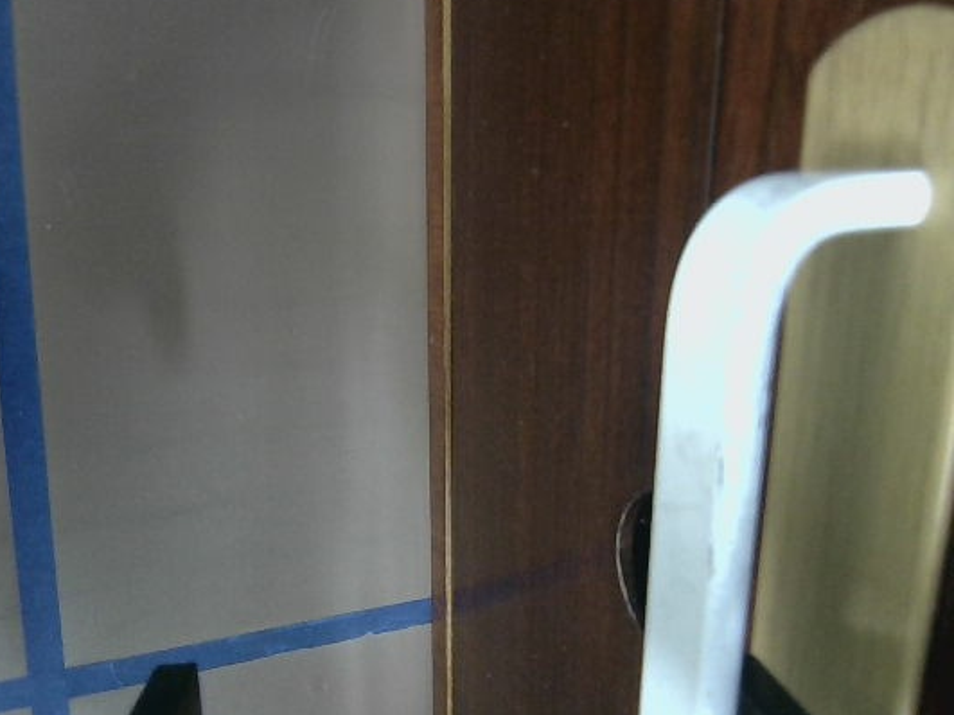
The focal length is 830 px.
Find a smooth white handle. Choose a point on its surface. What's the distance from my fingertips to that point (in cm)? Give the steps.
Where the fingertips would meet: pixel (448, 677), depth ≈ 16.0 cm
Smooth white handle: pixel (744, 254), depth ≈ 10.6 cm
Forward = object depth − fingertip depth = 10.6 − 16.0 = -5.4 cm
Right of the fingertips ≈ 3.3 cm
Down from the fingertips ≈ -7.3 cm
Distance = √(forward² + right² + down²) = √((-5.4)² + 3.3² + (-7.3)²) = 9.7 cm
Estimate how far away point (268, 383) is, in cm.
25.1
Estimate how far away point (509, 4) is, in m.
0.204
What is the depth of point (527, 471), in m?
0.226
